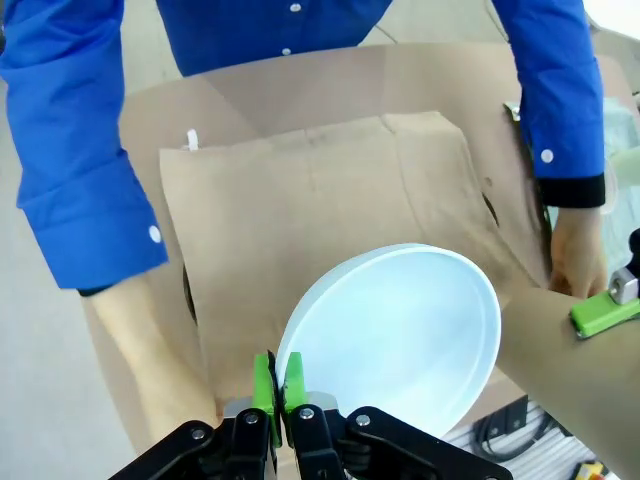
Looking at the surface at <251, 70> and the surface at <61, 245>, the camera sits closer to the surface at <61, 245>.
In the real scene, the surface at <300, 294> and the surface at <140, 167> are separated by 0.270 m, point to point.
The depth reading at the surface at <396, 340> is 0.162 m.
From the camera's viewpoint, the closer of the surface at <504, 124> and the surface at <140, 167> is the surface at <140, 167>.
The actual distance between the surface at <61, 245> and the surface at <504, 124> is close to 0.606 m.
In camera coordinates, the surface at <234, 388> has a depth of 0.425 m.
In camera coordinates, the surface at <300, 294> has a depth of 0.450 m.
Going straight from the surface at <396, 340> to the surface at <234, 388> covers 0.325 m.
